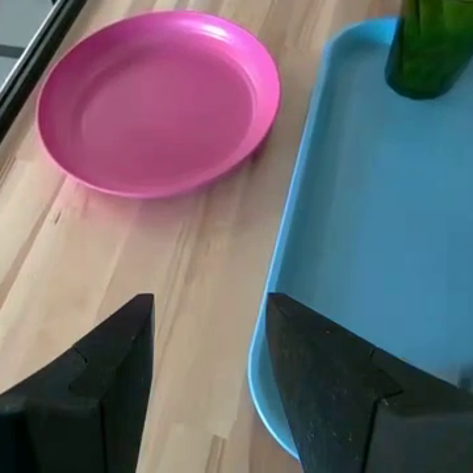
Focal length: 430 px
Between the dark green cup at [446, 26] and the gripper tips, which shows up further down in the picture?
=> The gripper tips are further down in the picture.
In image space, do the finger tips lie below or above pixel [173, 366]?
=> The finger tips appear above pixel [173, 366] in the picture.
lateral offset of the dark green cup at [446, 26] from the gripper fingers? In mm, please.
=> That's 215 millimetres right.
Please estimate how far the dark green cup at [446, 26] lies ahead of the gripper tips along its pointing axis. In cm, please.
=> 29.8 centimetres or so.
